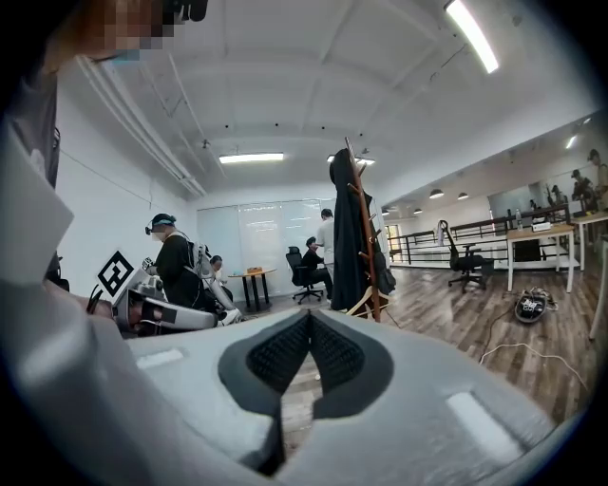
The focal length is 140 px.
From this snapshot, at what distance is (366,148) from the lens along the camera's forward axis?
271.5 centimetres

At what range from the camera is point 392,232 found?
182.83 inches

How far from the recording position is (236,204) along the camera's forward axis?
3.561m

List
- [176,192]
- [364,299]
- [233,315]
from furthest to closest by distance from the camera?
[176,192]
[233,315]
[364,299]

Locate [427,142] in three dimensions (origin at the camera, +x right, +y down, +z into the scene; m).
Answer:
(3.034, -2.440, 2.563)

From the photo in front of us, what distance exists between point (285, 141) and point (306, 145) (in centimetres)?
59.4

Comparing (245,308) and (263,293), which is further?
(263,293)

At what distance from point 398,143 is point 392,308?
4.412m

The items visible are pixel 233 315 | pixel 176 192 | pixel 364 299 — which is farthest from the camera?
pixel 176 192

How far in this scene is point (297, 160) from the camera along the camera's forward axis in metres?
3.970

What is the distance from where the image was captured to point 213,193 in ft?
11.292

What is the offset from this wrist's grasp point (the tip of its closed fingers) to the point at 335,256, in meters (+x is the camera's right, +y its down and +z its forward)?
(0.186, 0.050, 0.751)

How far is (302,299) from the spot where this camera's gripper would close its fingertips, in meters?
3.158

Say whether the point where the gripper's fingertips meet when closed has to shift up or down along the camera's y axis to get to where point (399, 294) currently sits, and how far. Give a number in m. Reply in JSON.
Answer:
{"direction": "down", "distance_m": 0.934}

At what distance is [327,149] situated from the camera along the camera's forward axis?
3.768m

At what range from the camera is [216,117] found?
84.65 inches

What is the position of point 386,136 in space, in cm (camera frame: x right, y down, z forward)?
(225.3, -292.5, 323.6)

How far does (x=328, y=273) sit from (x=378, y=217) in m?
3.115

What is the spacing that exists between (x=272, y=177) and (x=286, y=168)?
1.765 feet

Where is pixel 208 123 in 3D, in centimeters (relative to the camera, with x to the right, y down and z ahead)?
(-210.0, -249.7, 223.6)

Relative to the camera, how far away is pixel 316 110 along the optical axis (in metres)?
2.519

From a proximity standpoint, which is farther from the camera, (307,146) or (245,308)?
(307,146)

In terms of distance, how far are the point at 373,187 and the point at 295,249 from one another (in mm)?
3682

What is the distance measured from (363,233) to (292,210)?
3224 millimetres

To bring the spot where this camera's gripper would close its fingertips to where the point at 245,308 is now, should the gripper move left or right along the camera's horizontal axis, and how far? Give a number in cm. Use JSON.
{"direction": "left", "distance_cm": 131.7}

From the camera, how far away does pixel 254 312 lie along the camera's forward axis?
101.60 inches

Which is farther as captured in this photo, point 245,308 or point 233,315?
point 245,308
